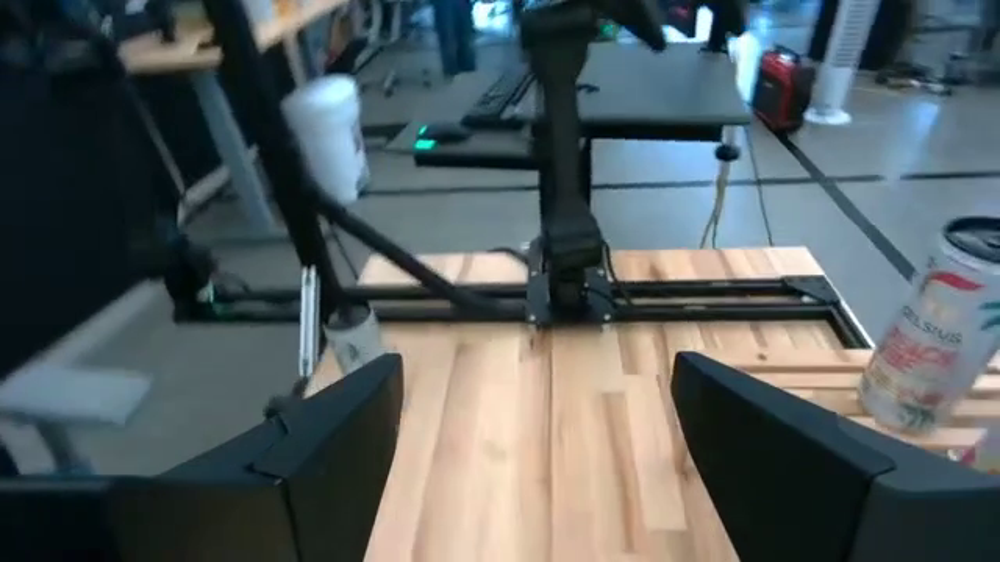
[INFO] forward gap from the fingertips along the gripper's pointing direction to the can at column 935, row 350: 19.6cm
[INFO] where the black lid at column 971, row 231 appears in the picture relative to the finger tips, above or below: above
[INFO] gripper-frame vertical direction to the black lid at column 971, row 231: down
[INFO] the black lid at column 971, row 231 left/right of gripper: right
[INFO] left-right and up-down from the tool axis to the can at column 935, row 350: 27.8cm right, 10.0cm down
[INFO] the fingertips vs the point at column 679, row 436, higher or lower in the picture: higher
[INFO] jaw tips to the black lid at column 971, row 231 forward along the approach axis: 20.7cm
